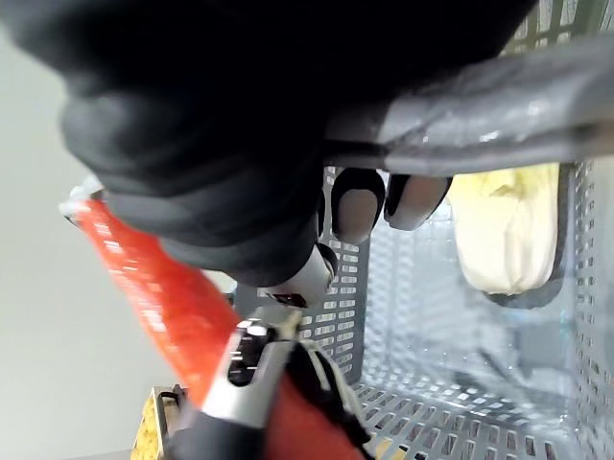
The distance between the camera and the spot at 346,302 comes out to 32.7 centimetres.
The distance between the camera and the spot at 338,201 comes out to 10.0 centimetres.
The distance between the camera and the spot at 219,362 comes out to 12.2 centimetres.
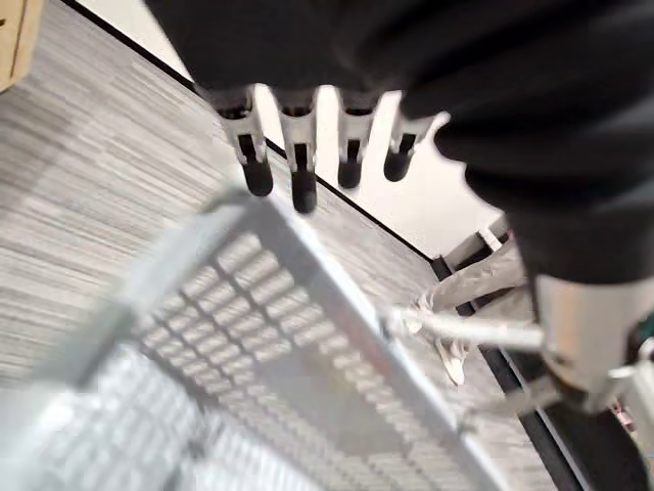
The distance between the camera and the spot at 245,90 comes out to 7.8 centimetres.
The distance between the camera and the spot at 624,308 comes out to 9.9 centimetres.
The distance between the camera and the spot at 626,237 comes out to 6.5 centimetres.
